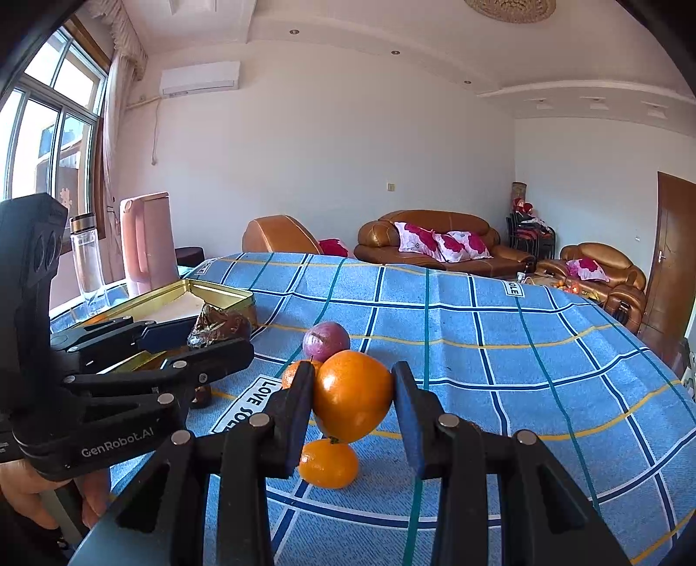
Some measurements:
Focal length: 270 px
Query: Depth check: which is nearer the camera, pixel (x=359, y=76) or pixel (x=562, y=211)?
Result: Pixel (x=359, y=76)
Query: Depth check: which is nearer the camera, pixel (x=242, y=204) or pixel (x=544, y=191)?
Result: Pixel (x=242, y=204)
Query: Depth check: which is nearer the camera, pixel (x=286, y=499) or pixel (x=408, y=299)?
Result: Pixel (x=286, y=499)
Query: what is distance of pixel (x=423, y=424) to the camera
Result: 0.07 metres
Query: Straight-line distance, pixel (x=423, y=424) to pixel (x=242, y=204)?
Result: 2.62 metres
